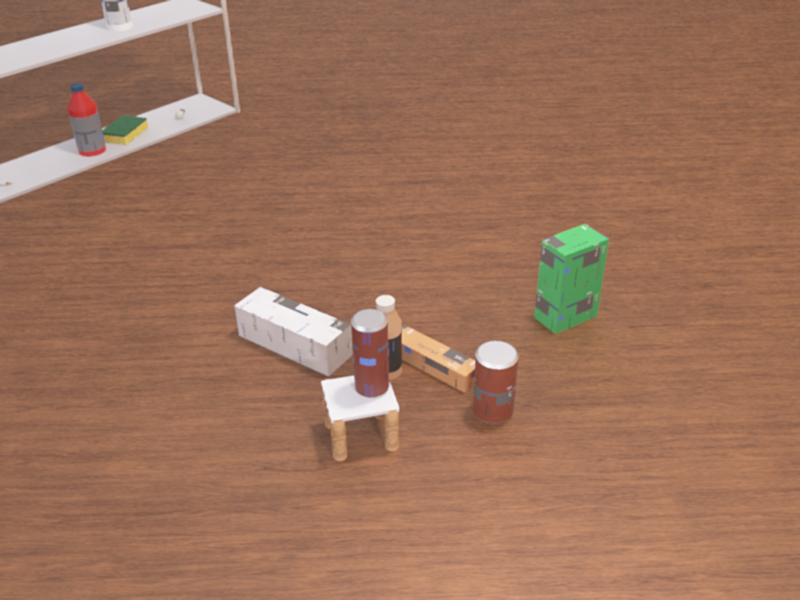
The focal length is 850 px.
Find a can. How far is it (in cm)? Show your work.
Pixel: (495, 381)
Opposite edges: (493, 422), (497, 341)
Apparent size = sqrt((497 - 493)^2 + (422 - 341)^2) = 81 px
Physical size: about 13.1 cm
Depth = focal length * physical size / apparent size = 850 * 13.1 / 81 = 137.5 cm
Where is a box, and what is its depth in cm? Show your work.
Pixel: (570, 277)
Opposite edges: (561, 331), (577, 227)
Apparent size = sqrt((577 - 561)^2 + (331 - 227)^2) = 105 px
Physical size: about 19.0 cm
Depth = focal length * physical size / apparent size = 850 * 19.0 / 105 = 153.8 cm
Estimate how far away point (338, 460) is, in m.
1.296
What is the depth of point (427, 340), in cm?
147.3
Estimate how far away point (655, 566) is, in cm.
113.4
